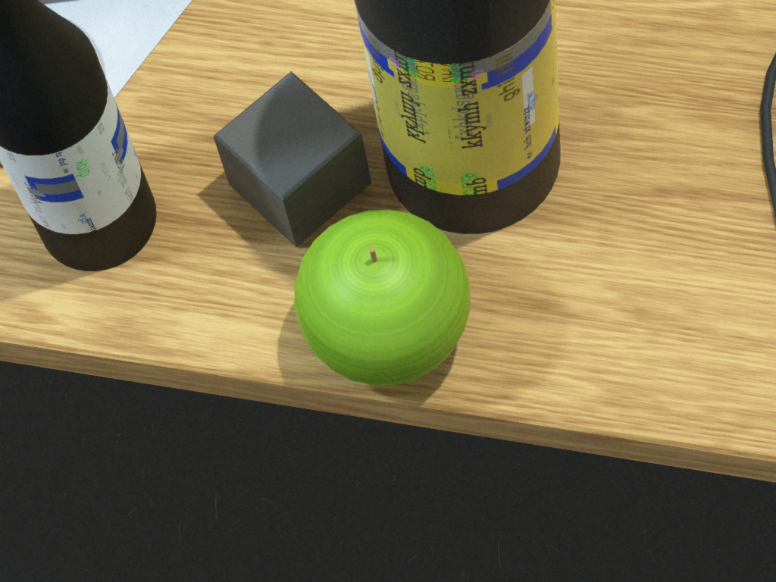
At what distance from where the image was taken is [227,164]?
1.014m

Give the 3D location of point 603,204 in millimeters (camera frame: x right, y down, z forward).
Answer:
(106, -43, 1018)

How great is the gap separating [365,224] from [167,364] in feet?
0.431

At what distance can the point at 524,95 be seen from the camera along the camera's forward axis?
3.020 feet

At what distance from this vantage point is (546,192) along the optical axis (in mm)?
1018

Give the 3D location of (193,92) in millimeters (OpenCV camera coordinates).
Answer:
(-101, -103, 1069)

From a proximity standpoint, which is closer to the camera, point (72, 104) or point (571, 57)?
point (72, 104)

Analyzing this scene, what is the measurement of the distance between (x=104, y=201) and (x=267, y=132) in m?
0.085

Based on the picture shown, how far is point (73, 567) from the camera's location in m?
1.724

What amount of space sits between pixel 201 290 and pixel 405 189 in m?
0.112

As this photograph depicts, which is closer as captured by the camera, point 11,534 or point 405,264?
point 405,264

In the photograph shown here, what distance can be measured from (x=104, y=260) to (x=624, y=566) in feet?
2.552

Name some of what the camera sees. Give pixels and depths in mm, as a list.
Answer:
- cube (293, 158): 986 mm

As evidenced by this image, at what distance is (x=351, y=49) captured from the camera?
107.2cm

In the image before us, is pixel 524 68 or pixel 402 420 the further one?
pixel 402 420

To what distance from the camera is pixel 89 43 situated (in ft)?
3.014

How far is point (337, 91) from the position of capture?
106.1 centimetres

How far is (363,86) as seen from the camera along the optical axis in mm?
1061
